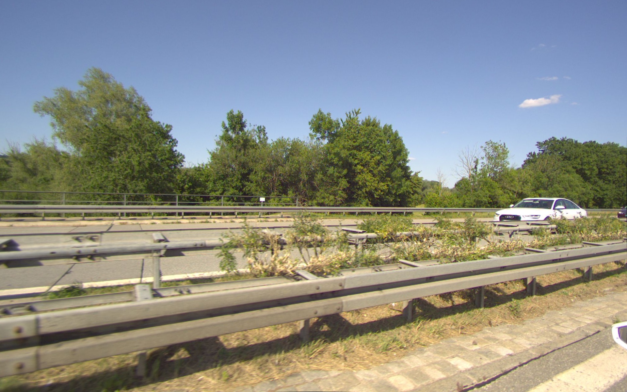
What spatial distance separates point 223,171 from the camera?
32.1 meters

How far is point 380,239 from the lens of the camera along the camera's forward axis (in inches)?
199

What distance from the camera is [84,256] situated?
3.32 metres

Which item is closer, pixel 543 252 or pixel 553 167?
pixel 543 252

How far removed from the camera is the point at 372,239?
194 inches

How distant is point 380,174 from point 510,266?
37.3 metres

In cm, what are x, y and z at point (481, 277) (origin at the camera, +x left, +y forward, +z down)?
(-189, 368, 87)

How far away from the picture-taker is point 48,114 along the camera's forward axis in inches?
1237

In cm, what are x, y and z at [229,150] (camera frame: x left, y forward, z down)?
(927, 3460, -500)

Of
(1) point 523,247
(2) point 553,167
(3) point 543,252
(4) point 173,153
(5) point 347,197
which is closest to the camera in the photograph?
(3) point 543,252

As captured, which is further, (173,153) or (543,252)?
(173,153)

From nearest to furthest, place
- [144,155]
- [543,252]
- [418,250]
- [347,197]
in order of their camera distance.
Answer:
[418,250] < [543,252] < [144,155] < [347,197]

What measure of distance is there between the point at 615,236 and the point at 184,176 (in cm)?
2864

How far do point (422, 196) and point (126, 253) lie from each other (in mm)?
57422

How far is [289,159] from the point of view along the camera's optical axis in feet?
104

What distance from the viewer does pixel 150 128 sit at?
21.8 m

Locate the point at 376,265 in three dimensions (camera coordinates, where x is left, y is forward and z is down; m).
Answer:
(-0.67, 3.51, 0.71)

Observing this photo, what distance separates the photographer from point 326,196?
32.6m

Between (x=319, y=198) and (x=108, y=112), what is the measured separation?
22.5 metres

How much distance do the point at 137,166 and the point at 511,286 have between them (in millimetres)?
21328

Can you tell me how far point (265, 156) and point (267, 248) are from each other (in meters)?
28.0

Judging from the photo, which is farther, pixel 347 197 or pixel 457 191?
pixel 457 191

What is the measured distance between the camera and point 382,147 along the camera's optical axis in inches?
1519
